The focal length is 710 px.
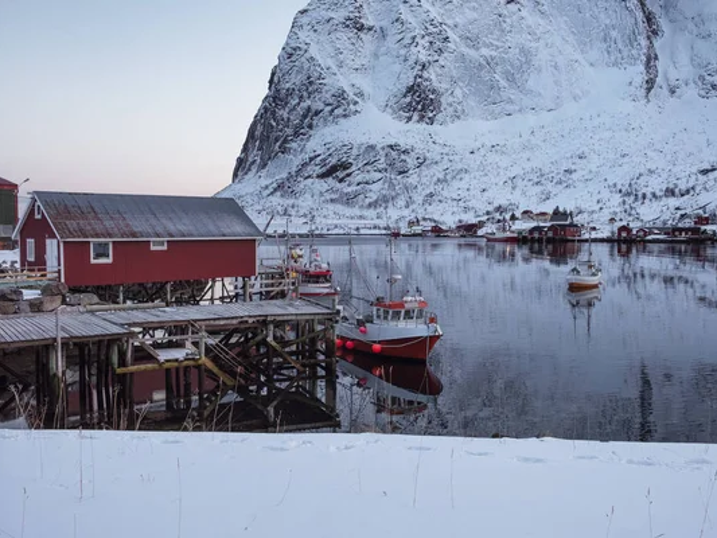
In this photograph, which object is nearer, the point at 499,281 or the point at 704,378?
the point at 704,378

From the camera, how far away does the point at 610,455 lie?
9283 millimetres

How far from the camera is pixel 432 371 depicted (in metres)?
31.5

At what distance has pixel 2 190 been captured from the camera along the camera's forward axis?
169 ft

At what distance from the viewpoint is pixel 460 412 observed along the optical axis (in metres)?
25.3

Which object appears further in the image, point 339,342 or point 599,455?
point 339,342

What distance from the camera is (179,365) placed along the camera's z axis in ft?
74.0

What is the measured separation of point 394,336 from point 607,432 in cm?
1199

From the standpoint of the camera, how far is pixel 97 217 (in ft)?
101

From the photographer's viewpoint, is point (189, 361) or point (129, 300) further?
point (129, 300)

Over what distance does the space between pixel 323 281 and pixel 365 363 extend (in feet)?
58.1

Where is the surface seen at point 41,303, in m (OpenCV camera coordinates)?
(-10.49, 1.13, 23.71)

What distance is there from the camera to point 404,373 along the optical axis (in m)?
31.3

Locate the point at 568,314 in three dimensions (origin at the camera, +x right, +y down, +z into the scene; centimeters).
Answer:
(1429, 307, 4799)

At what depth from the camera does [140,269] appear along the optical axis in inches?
1224

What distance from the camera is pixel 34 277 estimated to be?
28.8 m

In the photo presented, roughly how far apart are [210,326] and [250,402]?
303 cm

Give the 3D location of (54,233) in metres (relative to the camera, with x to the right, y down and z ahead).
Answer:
(-12.46, -1.46, 29.40)

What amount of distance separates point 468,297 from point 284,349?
97.2 feet

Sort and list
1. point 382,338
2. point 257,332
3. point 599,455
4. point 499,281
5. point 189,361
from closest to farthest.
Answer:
point 599,455 → point 189,361 → point 257,332 → point 382,338 → point 499,281

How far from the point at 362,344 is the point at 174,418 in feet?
42.2

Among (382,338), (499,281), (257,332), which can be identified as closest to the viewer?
(257,332)

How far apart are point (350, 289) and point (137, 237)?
29050 millimetres
